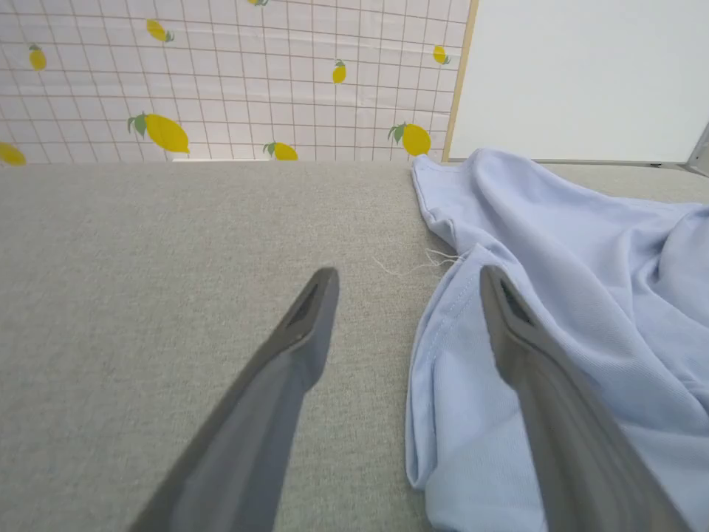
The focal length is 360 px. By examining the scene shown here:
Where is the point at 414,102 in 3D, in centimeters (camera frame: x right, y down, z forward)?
(14.9, -40.8, 87.0)

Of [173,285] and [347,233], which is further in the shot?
[347,233]

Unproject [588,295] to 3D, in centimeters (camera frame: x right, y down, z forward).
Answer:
(13.7, 1.8, 19.6)

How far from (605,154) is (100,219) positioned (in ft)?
4.981

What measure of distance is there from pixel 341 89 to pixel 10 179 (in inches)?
25.46

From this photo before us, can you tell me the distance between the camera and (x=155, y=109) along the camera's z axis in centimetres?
82.5

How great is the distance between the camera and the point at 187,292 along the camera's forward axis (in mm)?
241

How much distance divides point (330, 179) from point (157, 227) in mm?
165

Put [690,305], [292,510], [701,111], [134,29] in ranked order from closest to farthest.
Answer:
[292,510]
[690,305]
[134,29]
[701,111]

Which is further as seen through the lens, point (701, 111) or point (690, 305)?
point (701, 111)

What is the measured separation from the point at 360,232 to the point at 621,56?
4.143ft

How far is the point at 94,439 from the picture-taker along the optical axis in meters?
0.175

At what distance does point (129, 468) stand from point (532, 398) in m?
0.176

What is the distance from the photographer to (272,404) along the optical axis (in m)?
0.070

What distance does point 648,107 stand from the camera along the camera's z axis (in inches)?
44.25

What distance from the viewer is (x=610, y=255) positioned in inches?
10.05

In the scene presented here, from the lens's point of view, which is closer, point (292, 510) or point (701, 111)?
point (292, 510)

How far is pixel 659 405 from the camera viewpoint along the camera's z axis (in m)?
0.153

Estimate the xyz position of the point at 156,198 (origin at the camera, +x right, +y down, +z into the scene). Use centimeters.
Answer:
(-17.2, -6.0, 33.4)

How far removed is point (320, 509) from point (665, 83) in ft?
5.243

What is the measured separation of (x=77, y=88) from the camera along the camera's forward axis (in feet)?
2.558

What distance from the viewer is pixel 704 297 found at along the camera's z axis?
20.9cm

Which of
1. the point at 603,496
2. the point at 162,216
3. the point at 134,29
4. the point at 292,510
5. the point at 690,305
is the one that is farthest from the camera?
the point at 134,29
